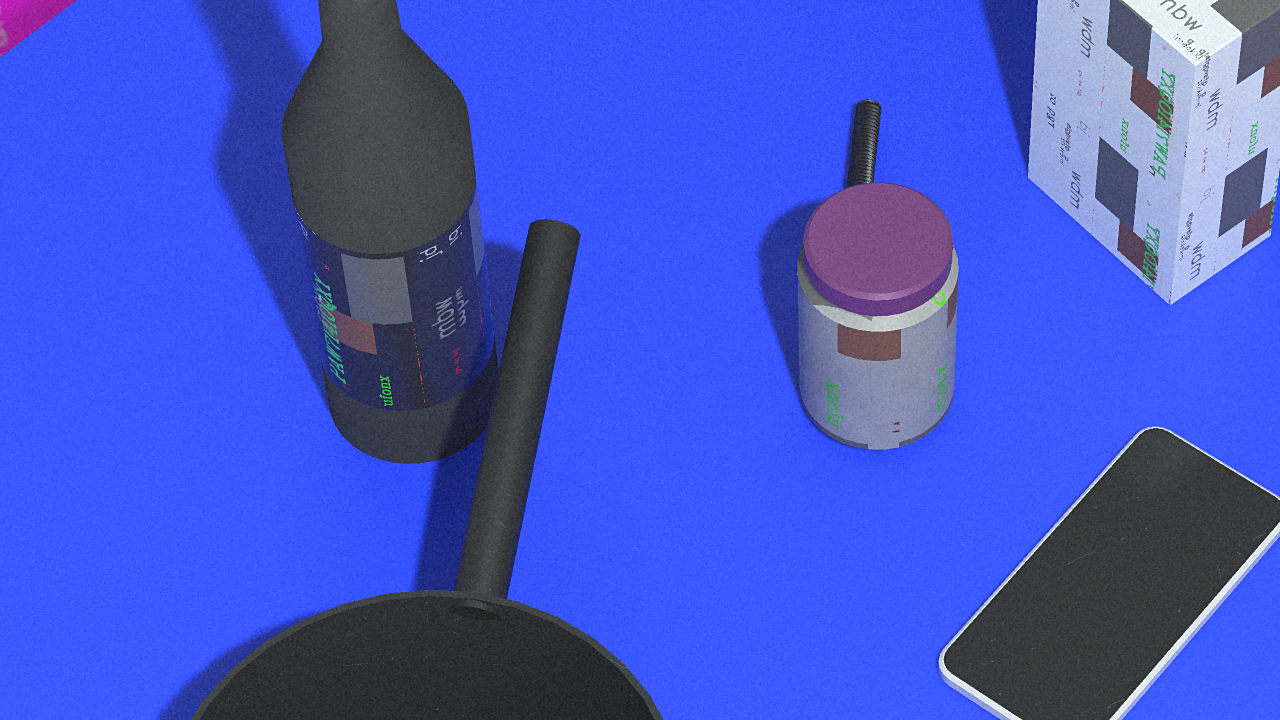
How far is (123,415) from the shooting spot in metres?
1.81

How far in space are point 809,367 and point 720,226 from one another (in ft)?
0.41

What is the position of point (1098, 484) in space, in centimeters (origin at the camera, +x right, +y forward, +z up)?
(19.6, 176.3, -5.3)

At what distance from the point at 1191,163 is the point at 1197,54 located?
68mm

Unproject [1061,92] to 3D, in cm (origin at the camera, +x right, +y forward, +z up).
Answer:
(18.4, 180.1, 11.7)

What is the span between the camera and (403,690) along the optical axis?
1668mm

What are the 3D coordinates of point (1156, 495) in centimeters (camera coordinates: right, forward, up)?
(22.0, 175.8, -5.8)

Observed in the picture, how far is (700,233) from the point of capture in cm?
186.2

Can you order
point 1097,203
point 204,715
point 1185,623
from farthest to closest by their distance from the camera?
point 1097,203
point 1185,623
point 204,715

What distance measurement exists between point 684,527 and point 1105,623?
7.30 inches

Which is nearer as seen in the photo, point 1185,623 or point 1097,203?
point 1185,623

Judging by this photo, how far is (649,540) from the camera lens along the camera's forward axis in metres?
1.76

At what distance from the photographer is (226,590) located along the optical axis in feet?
5.77

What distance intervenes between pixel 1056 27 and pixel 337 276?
1.088 feet

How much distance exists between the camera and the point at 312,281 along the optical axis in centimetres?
171.9

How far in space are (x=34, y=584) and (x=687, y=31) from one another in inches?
16.21

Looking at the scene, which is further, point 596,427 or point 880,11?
point 880,11

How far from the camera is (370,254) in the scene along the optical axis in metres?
1.67

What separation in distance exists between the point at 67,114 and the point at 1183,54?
53.7 centimetres

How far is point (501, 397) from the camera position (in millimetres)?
1654

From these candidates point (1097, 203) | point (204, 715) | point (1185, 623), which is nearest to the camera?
point (204, 715)

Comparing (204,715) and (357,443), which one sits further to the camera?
(357,443)

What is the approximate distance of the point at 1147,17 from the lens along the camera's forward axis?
1.71 metres
